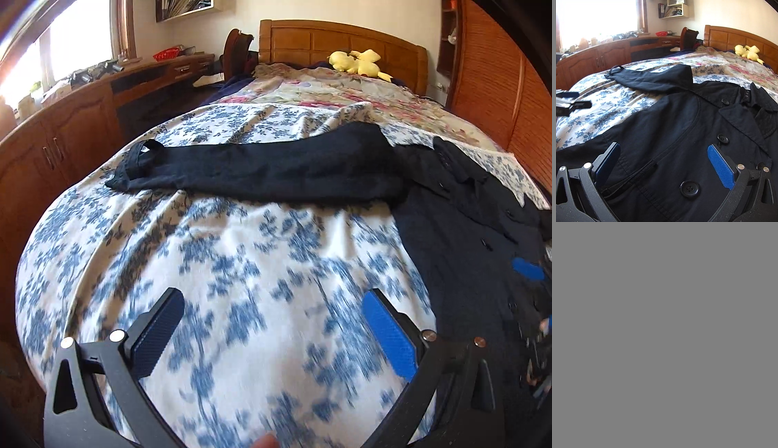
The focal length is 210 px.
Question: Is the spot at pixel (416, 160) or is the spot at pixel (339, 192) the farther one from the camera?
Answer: the spot at pixel (416, 160)

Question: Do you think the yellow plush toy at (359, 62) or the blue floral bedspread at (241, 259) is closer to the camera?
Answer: the blue floral bedspread

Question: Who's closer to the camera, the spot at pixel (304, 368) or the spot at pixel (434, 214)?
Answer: the spot at pixel (304, 368)

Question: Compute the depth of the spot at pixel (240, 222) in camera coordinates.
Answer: around 21.0 centimetres

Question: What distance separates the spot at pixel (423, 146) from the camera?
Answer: around 34.8 centimetres

